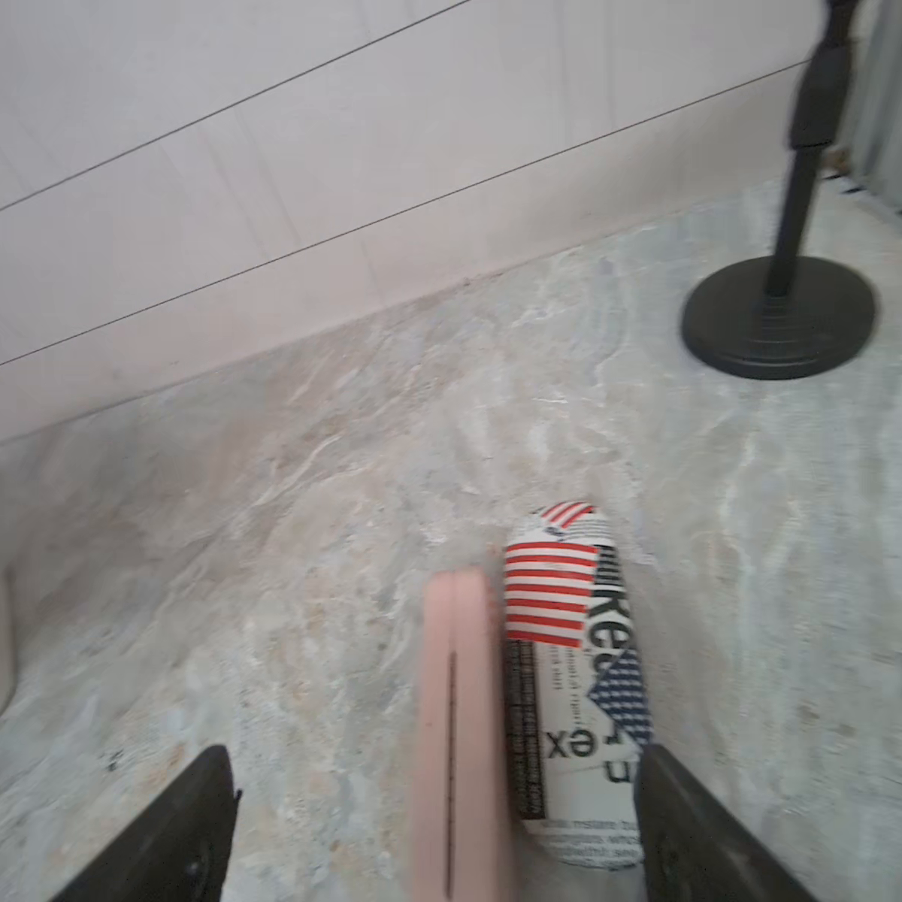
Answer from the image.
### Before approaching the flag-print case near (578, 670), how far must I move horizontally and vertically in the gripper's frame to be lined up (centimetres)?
Go 6.6cm right and 8.3cm down.

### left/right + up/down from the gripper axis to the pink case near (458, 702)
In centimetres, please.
Move the gripper 1.1cm right and 7.4cm down.

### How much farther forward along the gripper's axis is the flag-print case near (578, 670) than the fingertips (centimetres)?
The flag-print case near (578, 670): 10.3cm.

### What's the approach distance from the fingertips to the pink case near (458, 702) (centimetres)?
It's 7.9cm.

